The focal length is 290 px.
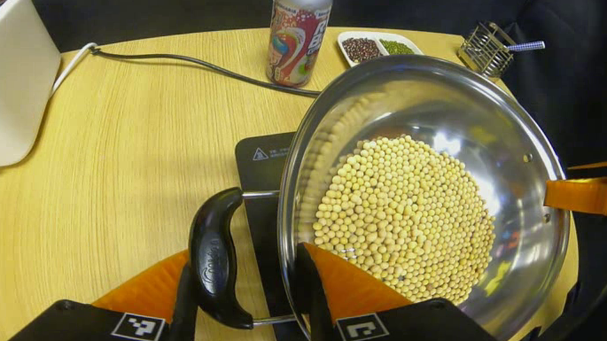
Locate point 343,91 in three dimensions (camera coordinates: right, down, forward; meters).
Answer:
(0.028, -0.058, 0.180)

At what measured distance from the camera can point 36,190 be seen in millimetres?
199

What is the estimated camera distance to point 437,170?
0.793 feet

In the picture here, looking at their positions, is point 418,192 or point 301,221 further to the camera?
point 418,192

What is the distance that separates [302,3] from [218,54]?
170 mm

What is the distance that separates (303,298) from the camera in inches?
4.91

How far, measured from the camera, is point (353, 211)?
0.685 feet

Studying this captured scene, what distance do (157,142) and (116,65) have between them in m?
0.165

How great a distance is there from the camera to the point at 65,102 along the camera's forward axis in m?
0.254

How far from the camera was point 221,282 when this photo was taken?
116mm

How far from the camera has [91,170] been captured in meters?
0.229

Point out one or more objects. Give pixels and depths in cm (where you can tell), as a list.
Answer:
- table (119, 178): 23.3 cm
- pot (492, 118): 22.7 cm
- bottle (299, 19): 23.3 cm
- black cord (237, 76)

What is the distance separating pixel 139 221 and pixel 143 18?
0.386 meters

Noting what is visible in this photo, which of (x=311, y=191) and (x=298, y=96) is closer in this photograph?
(x=311, y=191)

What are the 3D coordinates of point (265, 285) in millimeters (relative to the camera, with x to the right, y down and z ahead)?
(-26, 103, 204)

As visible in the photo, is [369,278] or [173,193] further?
[173,193]

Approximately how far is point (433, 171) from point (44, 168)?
394mm

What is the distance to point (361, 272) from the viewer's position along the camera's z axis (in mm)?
124
